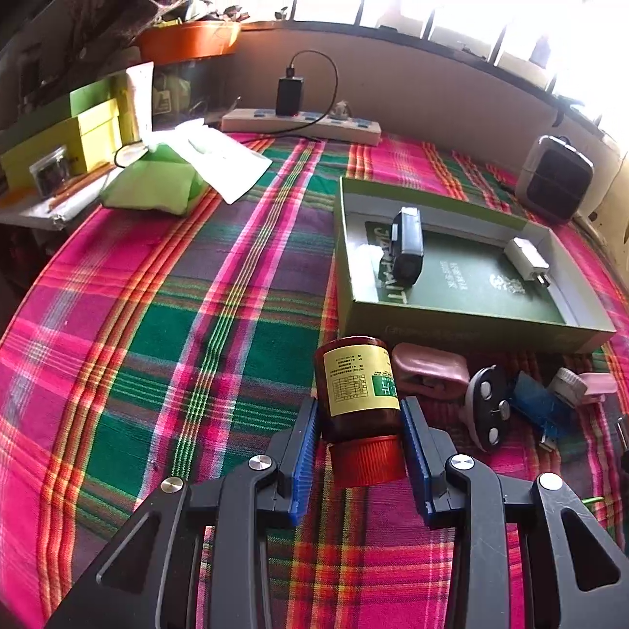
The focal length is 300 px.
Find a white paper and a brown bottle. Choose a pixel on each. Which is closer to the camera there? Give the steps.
White paper: pixel (227, 164), depth: about 24.6 cm
Brown bottle: pixel (359, 407), depth: about 10.1 cm
Depths: 10.1 < 24.6
Closer: brown bottle
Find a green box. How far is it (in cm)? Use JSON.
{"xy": [469, 300], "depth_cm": 21.6}
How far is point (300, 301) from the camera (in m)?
0.184
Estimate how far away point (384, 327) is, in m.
0.157
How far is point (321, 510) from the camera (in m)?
0.115
